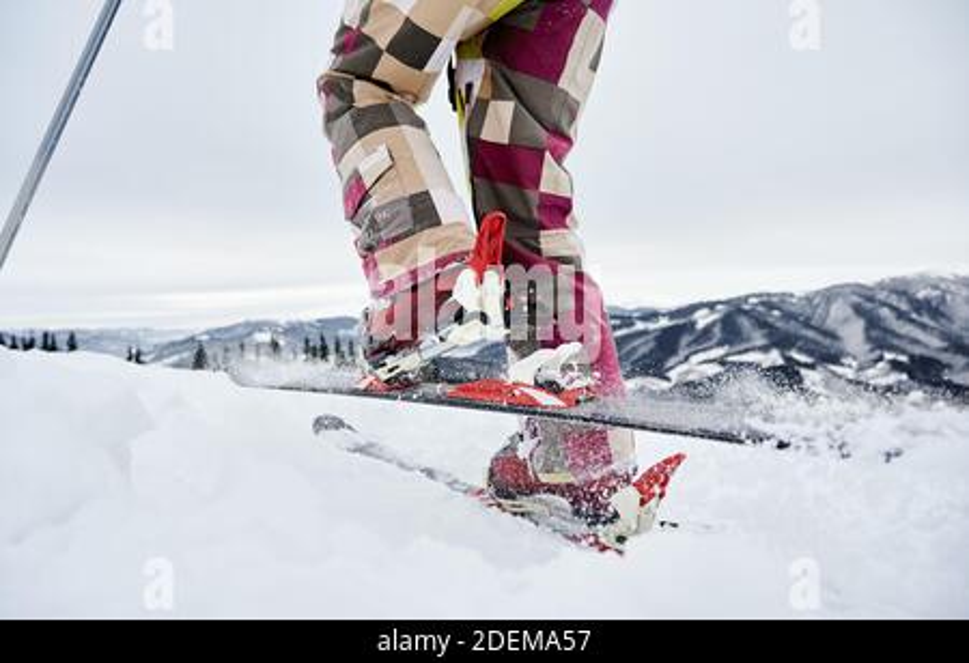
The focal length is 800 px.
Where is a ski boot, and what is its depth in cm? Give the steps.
Position in the image: (438, 317)
Endpoints: (364, 382), (504, 229)
Size in pixels = sqrt((504 - 364)^2 + (382 - 229)^2) = 207 px
Actual size: about 33.6 cm
Depth = focal length * actual size / size in pixels = 800 * 33.6 / 207 = 129.9 cm
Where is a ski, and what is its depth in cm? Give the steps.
Position in the image: (584, 412)
Endpoints: (231, 373), (787, 446)
Size in pixels = sqrt((787 - 231)^2 + (446 - 373)^2) = 561 px
Actual size: about 95.2 cm
Depth = focal length * actual size / size in pixels = 800 * 95.2 / 561 = 135.8 cm
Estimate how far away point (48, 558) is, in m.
1.119
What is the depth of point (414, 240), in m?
1.318
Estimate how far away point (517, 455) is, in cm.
173.3
